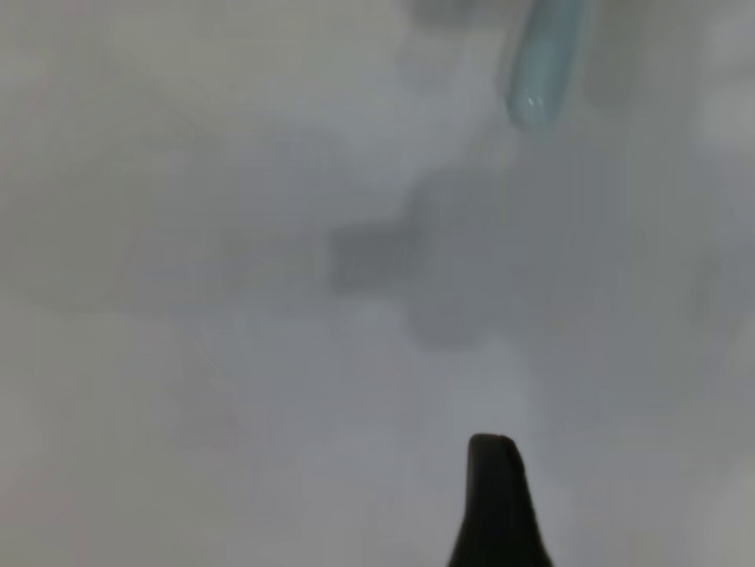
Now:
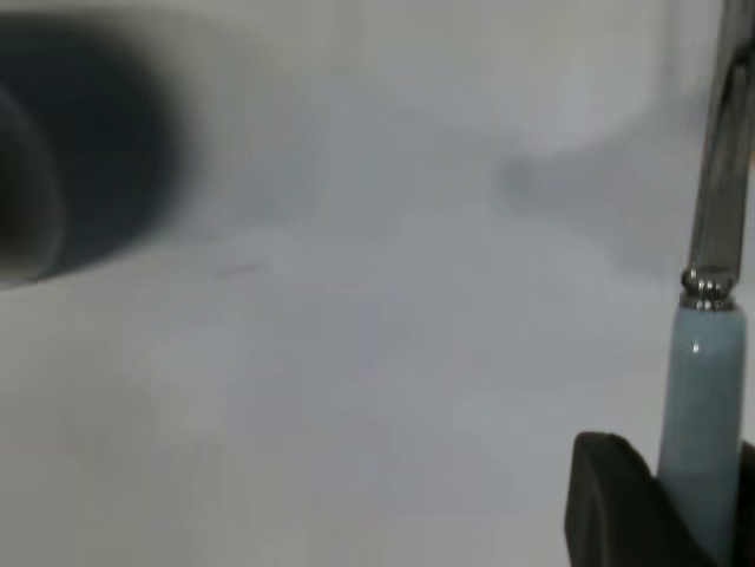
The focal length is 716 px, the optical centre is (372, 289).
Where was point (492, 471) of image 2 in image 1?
[211, 398]
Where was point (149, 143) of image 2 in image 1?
out of view
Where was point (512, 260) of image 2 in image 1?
[205, 111]
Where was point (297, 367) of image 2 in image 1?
out of view
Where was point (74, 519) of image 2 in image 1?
out of view
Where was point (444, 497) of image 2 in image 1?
[155, 442]
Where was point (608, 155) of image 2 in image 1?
out of view
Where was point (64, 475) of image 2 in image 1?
out of view
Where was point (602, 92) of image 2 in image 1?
out of view
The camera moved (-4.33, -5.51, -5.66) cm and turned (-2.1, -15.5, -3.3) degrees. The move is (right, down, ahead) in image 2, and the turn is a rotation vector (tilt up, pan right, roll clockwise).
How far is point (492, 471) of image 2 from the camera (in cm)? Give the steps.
Match in image 1: (211, 398)
Lens distortion: small
Corrected for the turn = (211, 398) rotated by (2.1, 15.5, 3.3) degrees = (403, 365)
Shift in y = 365 - 471 = -106 px
Pixels from centre = 365 - 289 = 76 px
Depth = (focal length · move down - pixels from centre · move ahead) / shift = (716 · (-5.51) - 76 · (-5.66)) / (-106) = (-3945.16 - (-430.16)) / (-106) = -3515 / (-106) = 33.2 cm
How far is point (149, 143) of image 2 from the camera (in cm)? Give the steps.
Match in image 1: out of view, so can't triangulate
Depth by eye ≈ 31.8 cm
